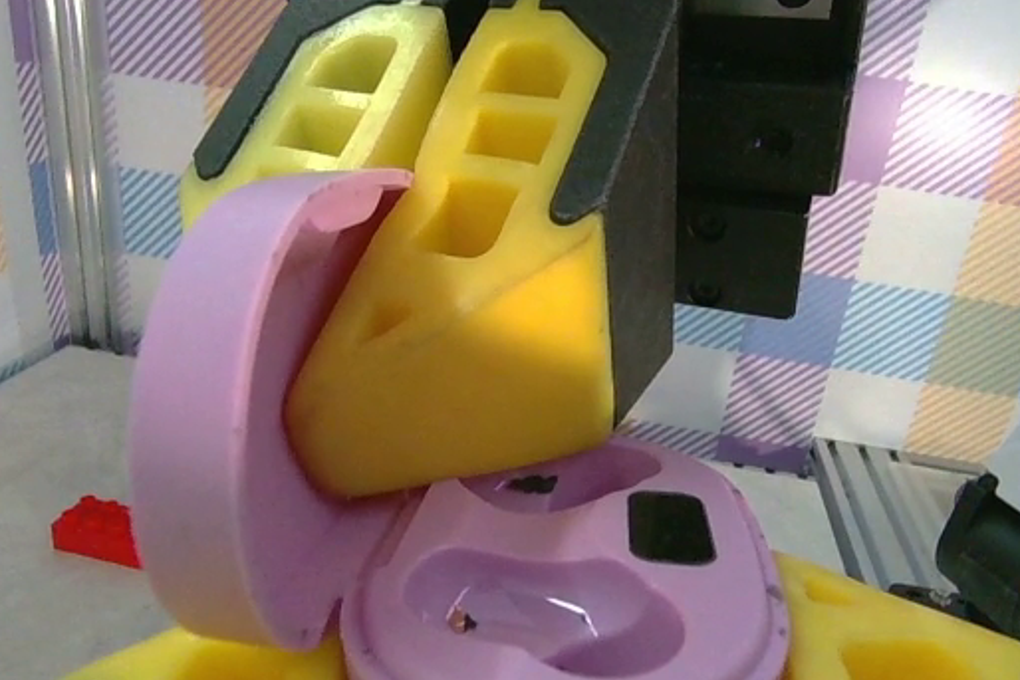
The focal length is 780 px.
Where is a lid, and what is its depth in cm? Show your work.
Position in the image: (306, 544)
Endpoints: (267, 643), (270, 179)
Apparent size = √((270 - 267)² + (643 - 179)²) = 464 px
Real size ≈ 3.7 cm
Distance from the camera = focal length · real size / apparent size = 780 · 3.7 / 464 = 6.2 cm
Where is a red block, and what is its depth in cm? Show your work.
Position in the image: (94, 530)
Endpoints: (93, 558), (106, 500)
Apparent size = √((106 - 93)² + (558 - 500)²) = 59 px
Real size ≈ 3.6 cm
Distance from the camera = focal length · real size / apparent size = 780 · 3.6 / 59 = 47.6 cm
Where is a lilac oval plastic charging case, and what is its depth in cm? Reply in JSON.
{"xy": [566, 619], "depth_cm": 7.0}
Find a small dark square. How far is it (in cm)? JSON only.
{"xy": [667, 526], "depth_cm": 7.8}
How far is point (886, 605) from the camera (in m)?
0.072
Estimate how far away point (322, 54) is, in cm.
10.5
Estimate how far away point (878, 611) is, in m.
0.071
